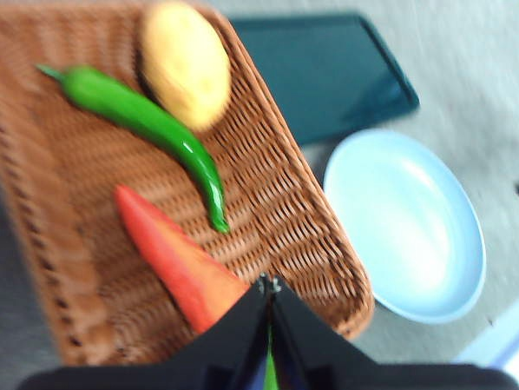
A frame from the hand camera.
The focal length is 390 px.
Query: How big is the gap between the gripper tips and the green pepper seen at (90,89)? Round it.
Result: about 23 cm
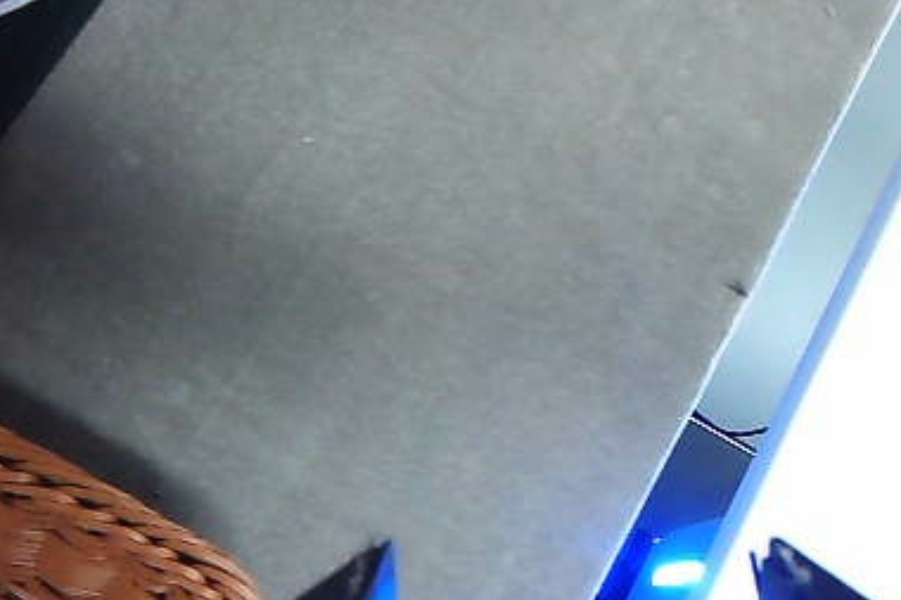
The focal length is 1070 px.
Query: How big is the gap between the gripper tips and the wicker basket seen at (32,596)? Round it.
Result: about 27 cm
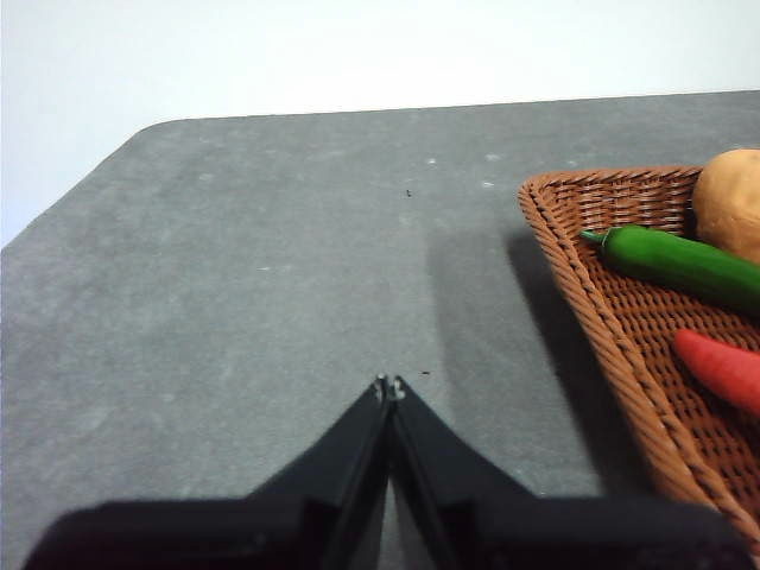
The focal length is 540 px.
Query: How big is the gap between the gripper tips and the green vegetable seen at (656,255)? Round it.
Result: about 26 cm
